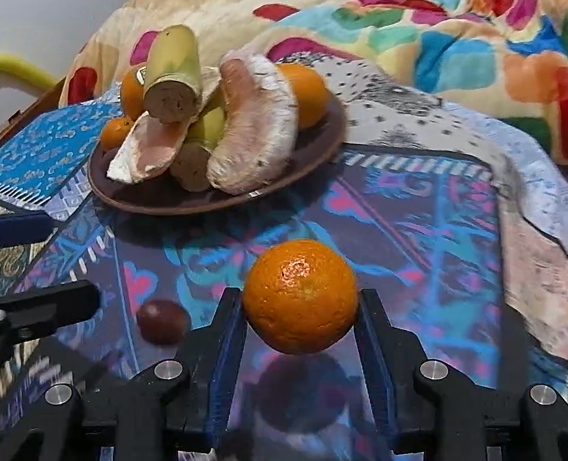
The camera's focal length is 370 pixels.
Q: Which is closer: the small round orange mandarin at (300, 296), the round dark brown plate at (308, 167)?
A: the small round orange mandarin
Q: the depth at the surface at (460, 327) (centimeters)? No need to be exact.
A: approx. 15 cm
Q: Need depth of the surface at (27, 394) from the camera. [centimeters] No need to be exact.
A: approx. 14 cm
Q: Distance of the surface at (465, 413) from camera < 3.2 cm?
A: no
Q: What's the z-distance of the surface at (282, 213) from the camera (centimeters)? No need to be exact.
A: approx. 22 cm
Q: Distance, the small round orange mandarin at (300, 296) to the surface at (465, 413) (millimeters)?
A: approx. 56 mm
